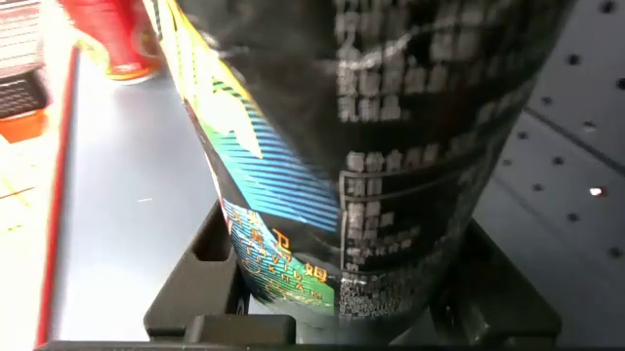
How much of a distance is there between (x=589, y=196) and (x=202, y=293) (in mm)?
206

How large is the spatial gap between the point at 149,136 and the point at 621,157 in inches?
12.53

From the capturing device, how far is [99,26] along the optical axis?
276 mm

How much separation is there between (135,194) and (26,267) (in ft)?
0.251

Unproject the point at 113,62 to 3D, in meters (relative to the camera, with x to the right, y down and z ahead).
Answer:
(-0.190, -0.108, 0.305)

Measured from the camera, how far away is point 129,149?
0.875 ft

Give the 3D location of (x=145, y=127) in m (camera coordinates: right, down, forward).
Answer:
(-0.149, -0.043, 0.284)

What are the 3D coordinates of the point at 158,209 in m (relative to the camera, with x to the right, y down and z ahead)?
(-0.109, 0.024, 0.226)

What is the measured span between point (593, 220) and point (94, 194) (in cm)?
32.7

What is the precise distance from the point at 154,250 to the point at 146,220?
0.085ft

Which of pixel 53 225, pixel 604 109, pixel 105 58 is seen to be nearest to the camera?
pixel 604 109

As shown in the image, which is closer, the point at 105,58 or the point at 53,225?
the point at 53,225

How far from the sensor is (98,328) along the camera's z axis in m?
0.178

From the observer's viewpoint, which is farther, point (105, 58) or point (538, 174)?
point (105, 58)

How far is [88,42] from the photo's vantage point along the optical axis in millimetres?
287

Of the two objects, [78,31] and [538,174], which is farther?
[78,31]

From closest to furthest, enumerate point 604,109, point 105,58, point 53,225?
point 604,109
point 53,225
point 105,58

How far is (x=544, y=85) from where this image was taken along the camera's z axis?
18.0 centimetres

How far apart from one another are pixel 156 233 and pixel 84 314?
58 millimetres

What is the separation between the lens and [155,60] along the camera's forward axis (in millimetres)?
327

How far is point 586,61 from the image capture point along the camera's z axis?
15.7 centimetres

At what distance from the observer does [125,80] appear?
323 millimetres

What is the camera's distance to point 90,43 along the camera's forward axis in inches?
11.34
